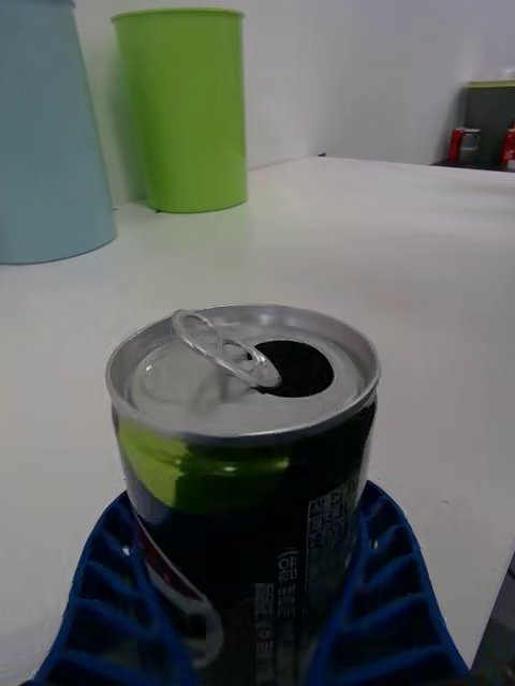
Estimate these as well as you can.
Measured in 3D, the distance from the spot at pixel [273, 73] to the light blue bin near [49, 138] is fifty-four centimetres.
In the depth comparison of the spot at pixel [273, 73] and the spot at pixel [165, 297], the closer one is the spot at pixel [165, 297].
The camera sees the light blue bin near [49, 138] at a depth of thirty-nine centimetres.
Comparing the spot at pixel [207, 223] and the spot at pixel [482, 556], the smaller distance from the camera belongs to the spot at pixel [482, 556].
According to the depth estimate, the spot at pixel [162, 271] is forty centimetres from the camera.
